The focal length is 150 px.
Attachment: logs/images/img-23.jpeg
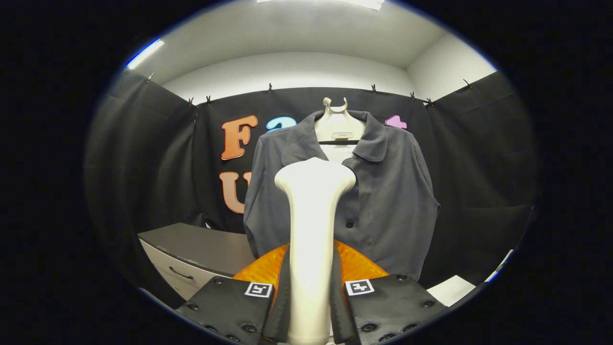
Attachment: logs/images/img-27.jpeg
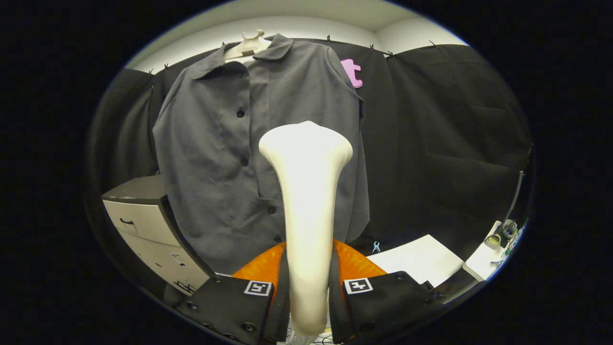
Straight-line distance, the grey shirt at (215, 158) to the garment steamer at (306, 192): 236 millimetres.
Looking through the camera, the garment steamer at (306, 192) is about 119 millimetres away.
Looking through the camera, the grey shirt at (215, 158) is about 258 millimetres away.
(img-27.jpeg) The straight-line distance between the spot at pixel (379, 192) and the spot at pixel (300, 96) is 960 millimetres.
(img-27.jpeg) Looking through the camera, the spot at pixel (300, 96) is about 266 millimetres away.
